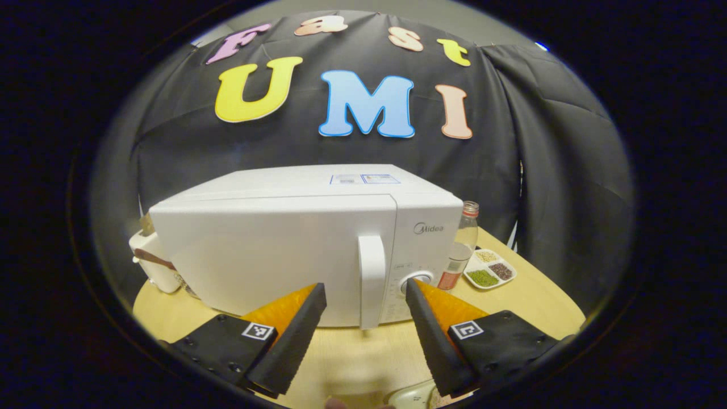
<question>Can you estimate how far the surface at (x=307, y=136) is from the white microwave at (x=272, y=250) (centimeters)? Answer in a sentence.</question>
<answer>The distance from the white microwave at (x=272, y=250) to the surface at (x=307, y=136) is 54.6 centimeters.</answer>
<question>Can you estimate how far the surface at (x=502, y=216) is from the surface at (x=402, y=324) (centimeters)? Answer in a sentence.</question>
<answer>The distance from the surface at (x=402, y=324) to the surface at (x=502, y=216) is 88.3 centimeters.</answer>
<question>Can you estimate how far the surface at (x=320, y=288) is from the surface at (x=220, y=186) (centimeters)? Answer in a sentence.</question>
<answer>The distance from the surface at (x=220, y=186) to the surface at (x=320, y=288) is 23.5 centimeters.</answer>
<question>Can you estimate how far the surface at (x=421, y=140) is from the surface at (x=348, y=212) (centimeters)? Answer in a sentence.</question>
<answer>The distance from the surface at (x=348, y=212) to the surface at (x=421, y=140) is 65.4 centimeters.</answer>
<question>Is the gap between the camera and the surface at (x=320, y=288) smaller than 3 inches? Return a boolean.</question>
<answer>false</answer>
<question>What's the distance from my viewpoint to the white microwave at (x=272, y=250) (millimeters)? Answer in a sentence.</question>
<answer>The depth of the white microwave at (x=272, y=250) is 163 millimeters.</answer>
